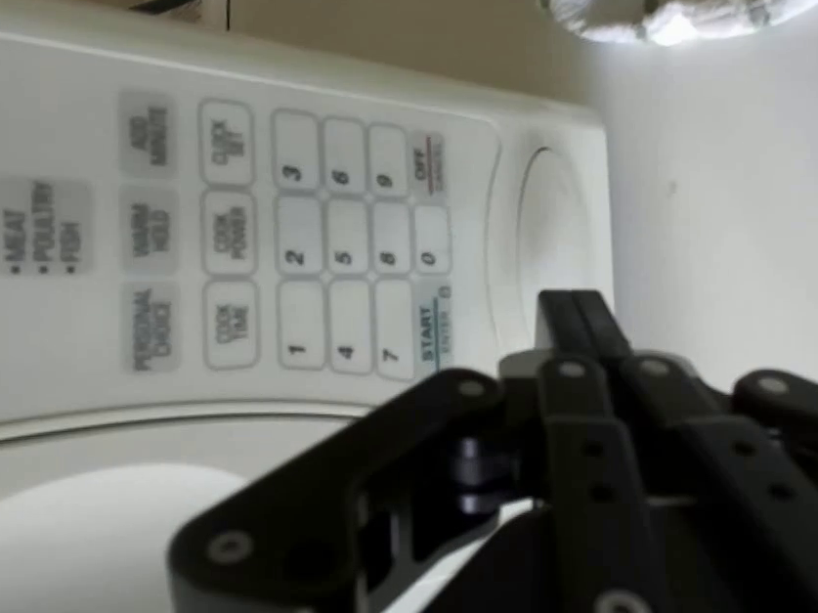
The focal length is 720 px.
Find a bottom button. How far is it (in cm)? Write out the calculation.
Location: (394, 296)
Edge pixels: (393, 280), (395, 378)
Span in the image = √((395 - 393)² + (378 - 280)²) = 98 px
Real span ≈ 2.4 cm
Depth = focal length × real span / span in the image = 720 × 2.4 / 98 = 17.6 cm
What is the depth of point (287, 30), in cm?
46.7
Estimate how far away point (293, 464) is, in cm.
10.1
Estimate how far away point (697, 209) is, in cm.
22.3
